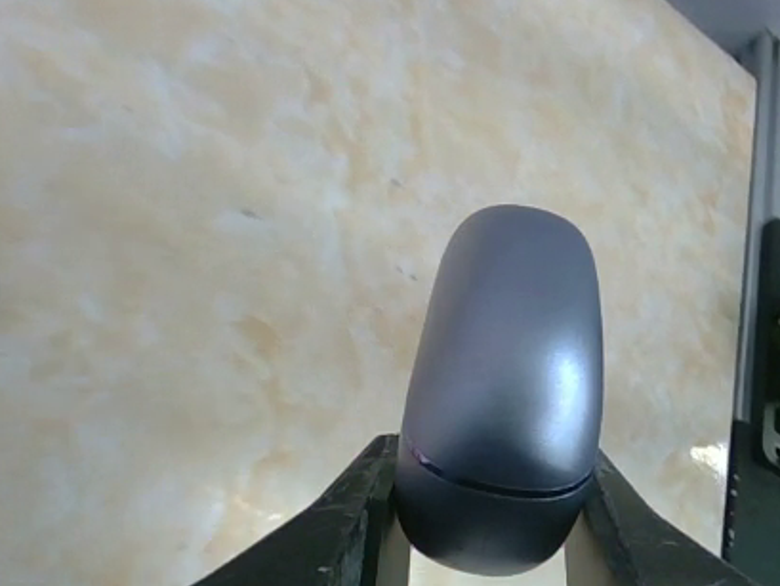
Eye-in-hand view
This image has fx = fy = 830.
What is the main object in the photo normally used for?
It looks like a computer mouse, which is used to move a pointer on a screen.

In this image, is the object at (502, 376) narrower than 0.05 m?
Yes.

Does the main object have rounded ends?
Yes, both of its ends are rounded.

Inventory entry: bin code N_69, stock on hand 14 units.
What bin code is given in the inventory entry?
N_69

Measure the object at (502, 376) for me, longest side.
0.054 m.

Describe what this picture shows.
Dark gripper fingers hold a grey object that looks like a computer mouse above a cream and tan marbled surface.

